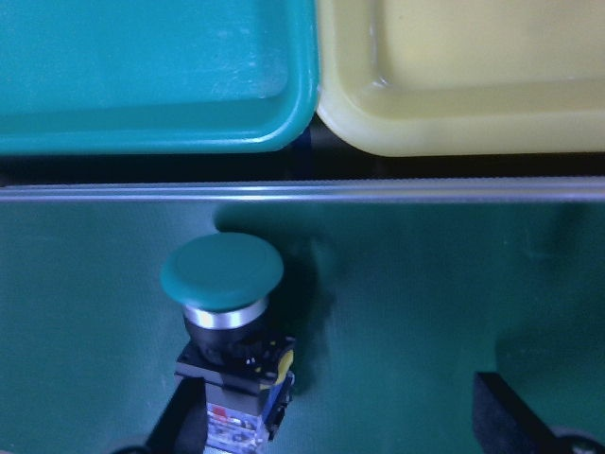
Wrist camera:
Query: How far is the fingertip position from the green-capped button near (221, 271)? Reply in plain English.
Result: Straight-line range from the fingertips to the green-capped button near (221, 271): 60 millimetres.
